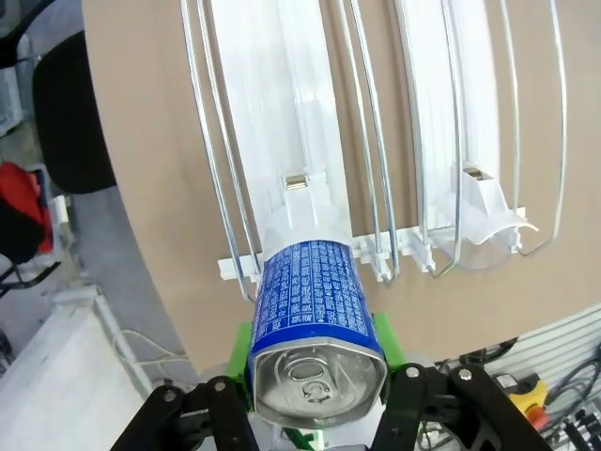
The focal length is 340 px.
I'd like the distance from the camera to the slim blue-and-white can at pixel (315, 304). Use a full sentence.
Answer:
As far as I can tell, the slim blue-and-white can at pixel (315, 304) is 4.8 inches from the camera.
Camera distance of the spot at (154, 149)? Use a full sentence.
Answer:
The range from the camera to the spot at (154, 149) is 8.5 inches.
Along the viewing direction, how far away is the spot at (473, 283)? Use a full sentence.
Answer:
Looking through the camera, the spot at (473, 283) is about 10.6 inches away.
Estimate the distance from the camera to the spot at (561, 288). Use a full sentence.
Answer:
Seen from the camera, the spot at (561, 288) lies at a depth of 11.0 inches.
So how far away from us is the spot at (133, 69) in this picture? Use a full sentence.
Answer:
The distance from the camera to the spot at (133, 69) is 7.6 inches.
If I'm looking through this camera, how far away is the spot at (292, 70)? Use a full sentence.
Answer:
The camera sees the spot at (292, 70) at a depth of 7.6 inches.
